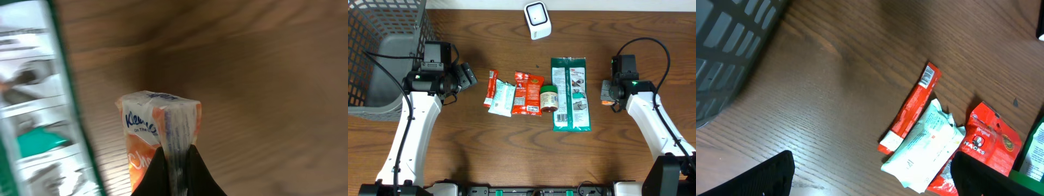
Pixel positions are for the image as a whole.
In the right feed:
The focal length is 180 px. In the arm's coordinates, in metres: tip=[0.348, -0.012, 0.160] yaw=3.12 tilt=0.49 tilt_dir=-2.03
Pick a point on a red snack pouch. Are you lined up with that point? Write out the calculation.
Red snack pouch: pixel (993, 138)
Spot straight below the gripper: (845, 119)
Gap right in the image ≈ 0.225 m
Gap up in the image ≈ -0.031 m
Image right, in the arm's axes = (cos(yaw), sin(yaw)) = (cos(3.12), sin(3.12)) = (-1.000, 0.022)
Image up, in the arm's axes = (-sin(yaw), cos(yaw)) = (-0.022, -1.000)
Move = gap right × image right + gap up × image up = 0.225 × (-1.000, 0.022) + (-0.031) × (-0.022, -1.000) = (-0.224, 0.036) m
Goal = tip + move = (0.348, -0.012) + (-0.224, 0.036) = (0.124, 0.024) m
Distance to move = √((-0.224)² + 0.036²) = 0.227 m
Lined up (within 0.02 m)? 0.227 ≥ 0.02, so no
